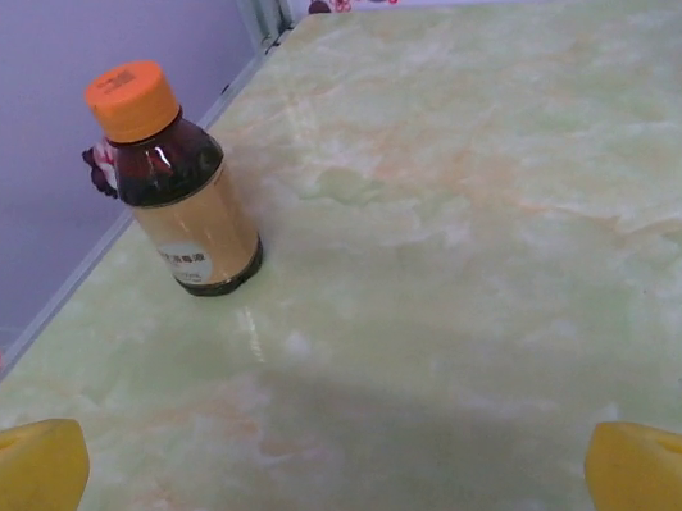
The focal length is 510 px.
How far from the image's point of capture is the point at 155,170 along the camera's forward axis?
18.1 centimetres

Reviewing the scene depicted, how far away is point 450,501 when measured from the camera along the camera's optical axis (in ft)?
0.509

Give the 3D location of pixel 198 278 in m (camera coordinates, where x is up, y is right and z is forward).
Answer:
(-0.010, -0.064, 0.223)

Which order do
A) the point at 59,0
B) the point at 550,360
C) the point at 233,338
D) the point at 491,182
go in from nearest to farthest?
1. the point at 550,360
2. the point at 233,338
3. the point at 491,182
4. the point at 59,0

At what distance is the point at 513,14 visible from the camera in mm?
358

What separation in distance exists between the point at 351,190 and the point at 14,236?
199mm

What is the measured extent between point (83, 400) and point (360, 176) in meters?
0.170

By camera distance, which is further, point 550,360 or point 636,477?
point 550,360

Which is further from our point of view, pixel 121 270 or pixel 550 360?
pixel 121 270

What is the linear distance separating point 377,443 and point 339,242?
9.9 centimetres

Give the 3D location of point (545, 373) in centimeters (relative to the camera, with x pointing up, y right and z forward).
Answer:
(-4.1, 7.1, 17.7)

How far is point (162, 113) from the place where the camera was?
0.571 ft

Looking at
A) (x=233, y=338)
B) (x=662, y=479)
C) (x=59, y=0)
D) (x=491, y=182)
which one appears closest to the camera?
(x=662, y=479)

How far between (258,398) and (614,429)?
135mm

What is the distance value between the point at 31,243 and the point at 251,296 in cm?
16.3

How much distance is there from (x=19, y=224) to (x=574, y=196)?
0.987 ft

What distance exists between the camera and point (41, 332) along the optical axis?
0.808ft

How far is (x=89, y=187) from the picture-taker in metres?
0.330

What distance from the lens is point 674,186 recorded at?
0.727 ft

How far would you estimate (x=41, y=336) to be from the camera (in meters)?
0.240

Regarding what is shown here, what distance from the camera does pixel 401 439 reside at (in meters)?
0.171

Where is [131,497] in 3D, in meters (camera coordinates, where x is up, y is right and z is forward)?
(-0.087, -0.075, 0.176)

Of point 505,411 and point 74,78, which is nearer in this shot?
point 505,411
